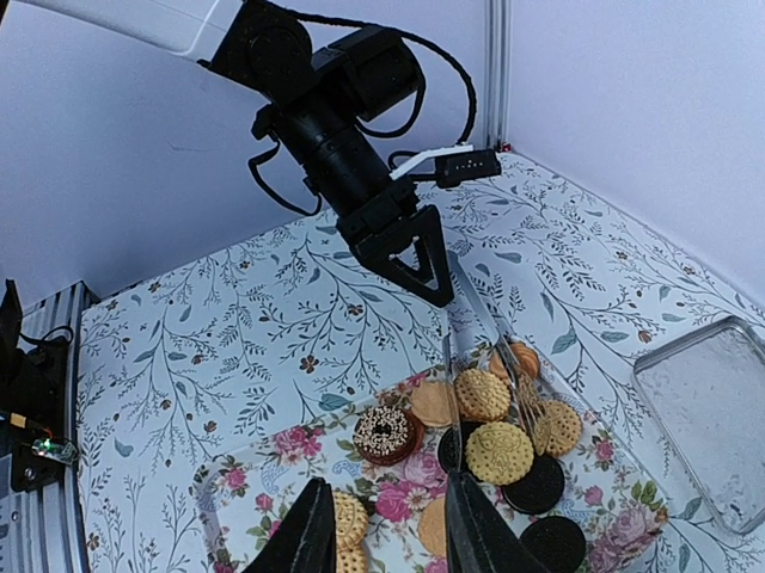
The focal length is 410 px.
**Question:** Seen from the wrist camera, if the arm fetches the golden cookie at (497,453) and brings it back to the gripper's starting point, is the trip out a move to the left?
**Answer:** No

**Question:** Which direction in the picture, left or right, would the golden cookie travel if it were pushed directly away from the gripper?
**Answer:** Right

